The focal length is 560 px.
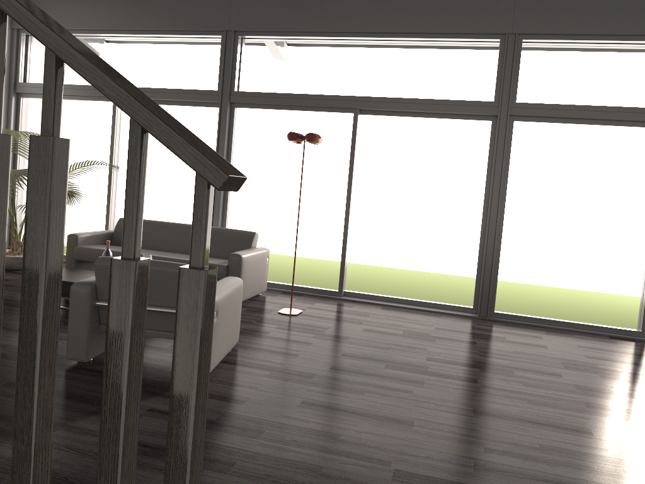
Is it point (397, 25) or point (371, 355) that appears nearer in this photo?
point (371, 355)

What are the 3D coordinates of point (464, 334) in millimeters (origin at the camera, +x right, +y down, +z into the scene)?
(1352, 1084, 5314)

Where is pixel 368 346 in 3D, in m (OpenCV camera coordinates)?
(0.38, 1.04, 4.60)

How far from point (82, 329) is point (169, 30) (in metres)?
4.62

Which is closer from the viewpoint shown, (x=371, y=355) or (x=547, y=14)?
(x=371, y=355)

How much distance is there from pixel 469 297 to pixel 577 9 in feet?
11.9

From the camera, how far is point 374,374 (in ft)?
12.9

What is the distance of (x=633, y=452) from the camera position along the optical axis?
2.98m

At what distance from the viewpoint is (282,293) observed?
6575 mm

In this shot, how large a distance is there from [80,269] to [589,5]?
5817 millimetres

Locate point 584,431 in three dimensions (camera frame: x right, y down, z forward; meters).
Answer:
(1.51, 1.21, 3.21)

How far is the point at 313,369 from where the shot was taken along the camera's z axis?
3902mm

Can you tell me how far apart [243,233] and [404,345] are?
96.6 inches

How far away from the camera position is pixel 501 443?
2.96m

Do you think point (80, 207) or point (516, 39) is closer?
point (516, 39)

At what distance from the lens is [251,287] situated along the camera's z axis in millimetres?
5937

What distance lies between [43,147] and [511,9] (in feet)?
19.6

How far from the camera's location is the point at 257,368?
12.6ft

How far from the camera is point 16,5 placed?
2.79ft

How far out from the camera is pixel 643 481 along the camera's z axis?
266 cm

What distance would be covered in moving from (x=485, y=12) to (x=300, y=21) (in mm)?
2080

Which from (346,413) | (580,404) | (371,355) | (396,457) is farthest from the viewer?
(371,355)

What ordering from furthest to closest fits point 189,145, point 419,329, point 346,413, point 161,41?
point 161,41, point 419,329, point 346,413, point 189,145
